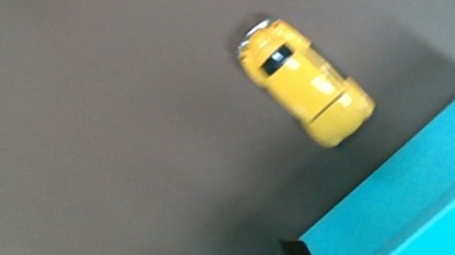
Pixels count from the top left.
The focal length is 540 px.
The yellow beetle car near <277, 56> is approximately 4.4 centimeters in width.
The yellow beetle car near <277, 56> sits 37.3 centimeters from the camera.
